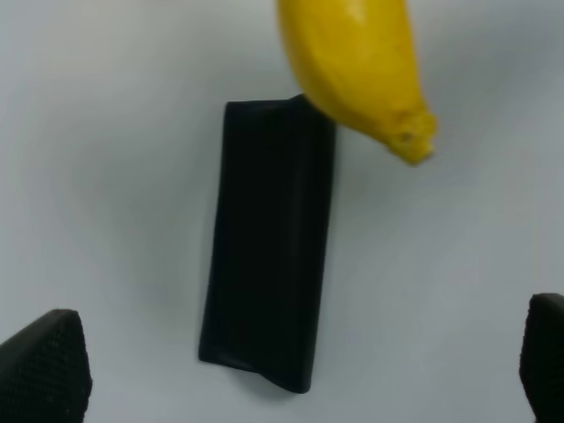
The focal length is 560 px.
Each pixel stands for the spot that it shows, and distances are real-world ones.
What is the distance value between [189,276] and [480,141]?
7.74 inches

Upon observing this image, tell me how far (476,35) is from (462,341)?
0.19 metres

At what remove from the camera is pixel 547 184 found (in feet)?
1.09

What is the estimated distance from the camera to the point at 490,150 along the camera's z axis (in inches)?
13.28

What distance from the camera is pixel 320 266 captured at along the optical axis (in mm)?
329

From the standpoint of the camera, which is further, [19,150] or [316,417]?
[19,150]

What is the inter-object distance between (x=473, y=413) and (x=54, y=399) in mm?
280

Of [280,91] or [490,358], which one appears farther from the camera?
[280,91]

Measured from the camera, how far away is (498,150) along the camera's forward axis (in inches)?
13.26

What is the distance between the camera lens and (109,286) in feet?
1.16

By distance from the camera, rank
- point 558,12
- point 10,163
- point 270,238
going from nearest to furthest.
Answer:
point 270,238 → point 558,12 → point 10,163

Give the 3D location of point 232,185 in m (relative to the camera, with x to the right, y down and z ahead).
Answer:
(-0.030, -0.016, 0.333)

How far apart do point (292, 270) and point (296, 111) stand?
92 millimetres

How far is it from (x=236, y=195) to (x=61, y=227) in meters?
0.12

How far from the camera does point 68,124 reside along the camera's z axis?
0.37m

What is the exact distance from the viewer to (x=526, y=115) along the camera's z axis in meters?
0.34

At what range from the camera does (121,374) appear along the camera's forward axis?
34.8 centimetres

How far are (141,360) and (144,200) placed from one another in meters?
0.10

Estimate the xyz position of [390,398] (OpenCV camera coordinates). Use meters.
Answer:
(0.064, 0.111, 0.330)

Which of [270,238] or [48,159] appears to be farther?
[48,159]

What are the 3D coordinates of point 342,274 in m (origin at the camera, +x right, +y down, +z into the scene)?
(0.037, 0.039, 0.340)

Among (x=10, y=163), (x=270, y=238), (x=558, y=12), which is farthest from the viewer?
(x=10, y=163)

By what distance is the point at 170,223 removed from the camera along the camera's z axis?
1.161ft
